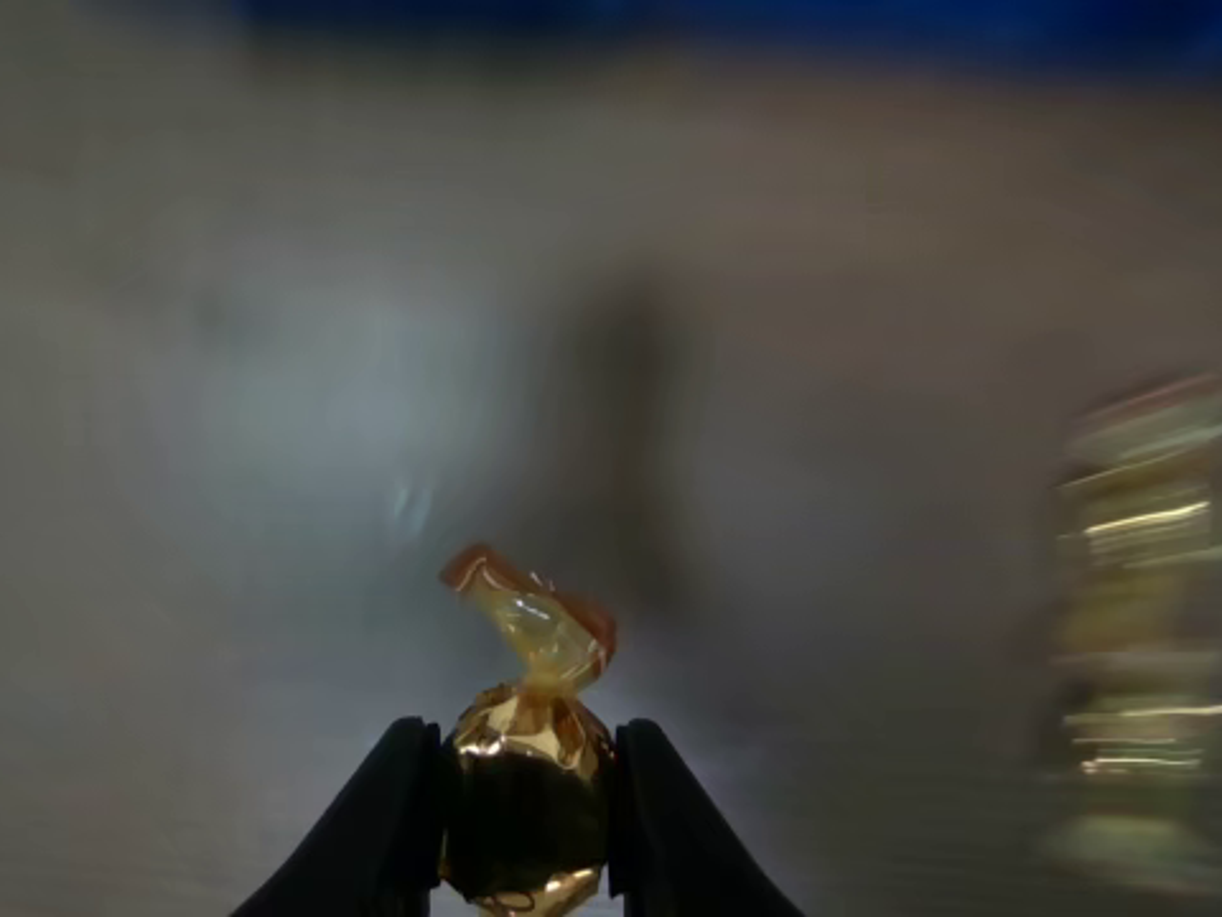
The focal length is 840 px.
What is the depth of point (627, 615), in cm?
18.8
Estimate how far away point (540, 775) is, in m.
0.082
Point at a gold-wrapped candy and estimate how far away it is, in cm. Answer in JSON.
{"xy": [533, 750], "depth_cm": 8.3}
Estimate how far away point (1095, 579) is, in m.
0.185
